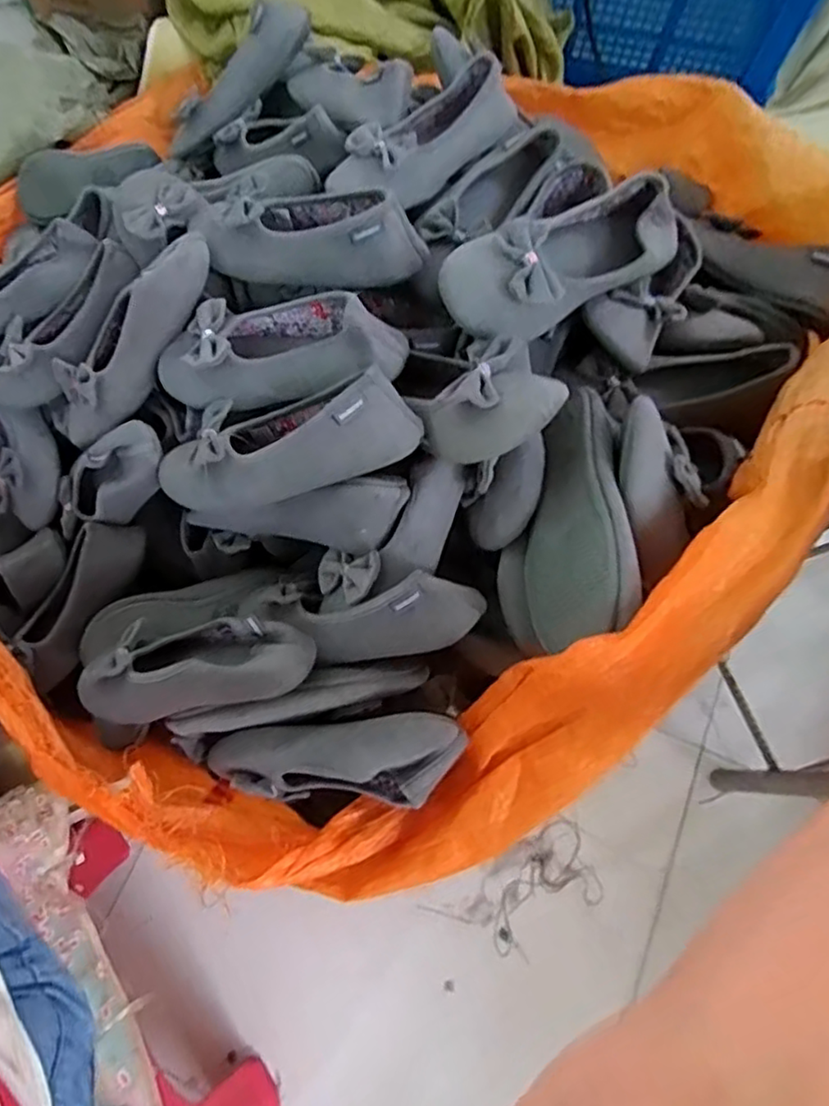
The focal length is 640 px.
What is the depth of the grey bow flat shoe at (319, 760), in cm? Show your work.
Edges: (205, 759), (458, 759)
Actual size parallel to the image plane ~ 22.2 cm
Size in pixels = 458 - 205 = 253 px
Depth = focal length * actual size / size in pixels = 640 * 22.2 / 253 = 56.2 cm
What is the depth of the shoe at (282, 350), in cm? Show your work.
Edges: (159, 360), (409, 344)
Actual size parallel to the image plane ~ 22.6 cm
Size in pixels = sqrt((409 - 159)**2 + (360 - 344)**2) = 251 px
Depth = focal length * actual size / size in pixels = 640 * 22.6 / 251 = 57.6 cm
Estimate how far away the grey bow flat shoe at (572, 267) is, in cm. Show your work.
Edges: (449, 315), (673, 209)
Actual size parallel to the image plane ~ 21.0 cm
Size in pixels = sqrt((673 - 449)**2 + (315 - 209)**2) = 248 px
Depth = focal length * actual size / size in pixels = 640 * 21.0 / 248 = 54.2 cm
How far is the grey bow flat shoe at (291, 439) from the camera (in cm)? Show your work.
Edges: (167, 495), (409, 406)
Actual size parallel to the image plane ~ 22.5 cm
Size in pixels = sqrt((409 - 167)**2 + (495 - 406)**2) = 258 px
Depth = focal length * actual size / size in pixels = 640 * 22.5 / 258 = 55.8 cm
